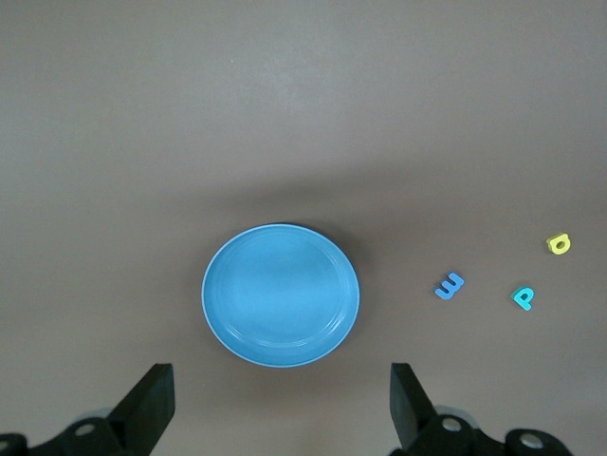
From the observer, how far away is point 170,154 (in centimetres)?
43.4

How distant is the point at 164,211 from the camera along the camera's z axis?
0.45 meters

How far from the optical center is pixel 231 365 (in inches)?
20.23

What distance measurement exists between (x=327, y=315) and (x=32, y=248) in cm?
38.6

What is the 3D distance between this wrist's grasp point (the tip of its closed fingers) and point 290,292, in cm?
31.6

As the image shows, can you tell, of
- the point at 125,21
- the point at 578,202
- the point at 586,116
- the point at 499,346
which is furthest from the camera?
the point at 499,346

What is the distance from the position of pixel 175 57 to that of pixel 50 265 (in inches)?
12.03

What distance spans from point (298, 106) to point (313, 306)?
0.25 meters

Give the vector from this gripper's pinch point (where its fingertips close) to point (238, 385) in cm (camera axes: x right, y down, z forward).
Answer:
(-8.7, 15.6, 35.9)

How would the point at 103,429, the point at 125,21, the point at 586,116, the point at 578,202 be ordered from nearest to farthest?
the point at 103,429 → the point at 125,21 → the point at 586,116 → the point at 578,202

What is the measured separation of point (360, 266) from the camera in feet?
1.57

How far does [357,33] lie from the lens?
40.3 centimetres

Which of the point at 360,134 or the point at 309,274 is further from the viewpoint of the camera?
the point at 309,274

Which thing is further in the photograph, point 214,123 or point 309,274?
point 309,274

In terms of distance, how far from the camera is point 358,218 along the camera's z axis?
1.514ft

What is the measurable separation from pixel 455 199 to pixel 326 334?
0.24m

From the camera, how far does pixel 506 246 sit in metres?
0.48

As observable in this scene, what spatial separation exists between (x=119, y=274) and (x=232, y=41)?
0.32 metres

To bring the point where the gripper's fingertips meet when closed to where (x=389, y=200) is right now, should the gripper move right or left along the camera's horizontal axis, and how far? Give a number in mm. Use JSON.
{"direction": "right", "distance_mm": 113}

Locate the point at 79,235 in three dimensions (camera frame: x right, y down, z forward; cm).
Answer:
(-28.5, 0.4, 45.8)

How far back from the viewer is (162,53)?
404 mm

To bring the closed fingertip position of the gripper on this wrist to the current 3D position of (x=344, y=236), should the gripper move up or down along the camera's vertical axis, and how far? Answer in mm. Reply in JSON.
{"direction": "up", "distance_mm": 57}

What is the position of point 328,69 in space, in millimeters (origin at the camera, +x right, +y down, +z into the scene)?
(25, -183, 413)

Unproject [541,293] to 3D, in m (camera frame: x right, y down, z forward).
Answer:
(0.319, 0.083, 0.495)

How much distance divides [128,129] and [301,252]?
250 millimetres

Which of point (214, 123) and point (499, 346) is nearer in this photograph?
point (214, 123)

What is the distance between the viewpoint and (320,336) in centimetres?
49.1
